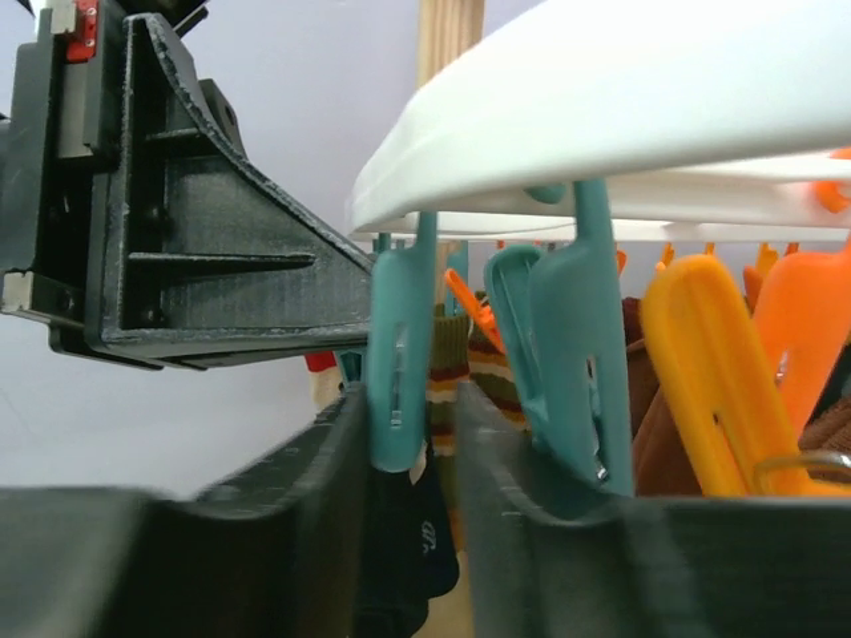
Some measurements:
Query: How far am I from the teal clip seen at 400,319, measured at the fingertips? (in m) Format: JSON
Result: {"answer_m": 0.035}
